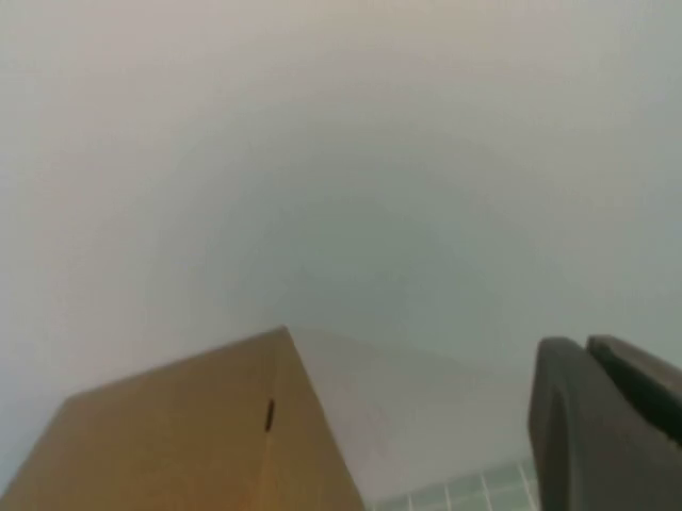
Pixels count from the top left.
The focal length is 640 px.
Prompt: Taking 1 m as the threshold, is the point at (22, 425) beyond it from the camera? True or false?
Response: False

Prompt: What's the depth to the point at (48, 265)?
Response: 0.59 m

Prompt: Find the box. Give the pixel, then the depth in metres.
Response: (182, 448), 0.53 m

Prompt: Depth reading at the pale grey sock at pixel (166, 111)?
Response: Pale grey sock not visible

